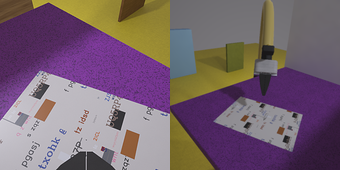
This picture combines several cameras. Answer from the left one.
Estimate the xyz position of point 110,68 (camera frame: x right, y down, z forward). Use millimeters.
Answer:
(53, -35, 328)

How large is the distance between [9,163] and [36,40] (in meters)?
0.269

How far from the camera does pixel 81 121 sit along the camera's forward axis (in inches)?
10.08

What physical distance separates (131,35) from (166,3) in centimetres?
104.2

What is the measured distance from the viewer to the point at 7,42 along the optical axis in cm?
37.4

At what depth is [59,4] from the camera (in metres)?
2.337

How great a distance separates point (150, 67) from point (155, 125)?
5.10 inches

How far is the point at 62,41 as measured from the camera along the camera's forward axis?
37.8 cm

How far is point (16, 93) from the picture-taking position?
288mm

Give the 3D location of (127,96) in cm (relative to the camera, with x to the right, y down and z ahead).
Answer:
(7.6, 2.1, 28.7)

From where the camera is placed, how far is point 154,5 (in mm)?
2358

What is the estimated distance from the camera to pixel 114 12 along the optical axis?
7.264 feet

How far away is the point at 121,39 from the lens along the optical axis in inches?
73.20

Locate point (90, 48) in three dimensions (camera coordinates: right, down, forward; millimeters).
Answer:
(12, -85, 365)

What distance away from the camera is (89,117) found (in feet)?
0.856
